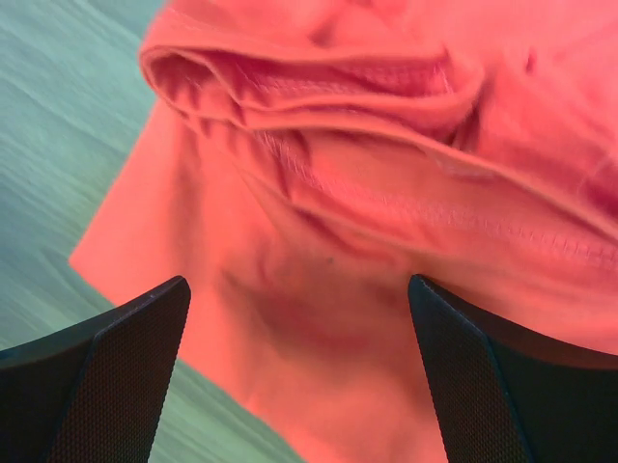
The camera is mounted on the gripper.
lens-to-orange fabric @ x=333, y=149 distance: 14 cm
lateral correction for the orange fabric @ x=333, y=149: right
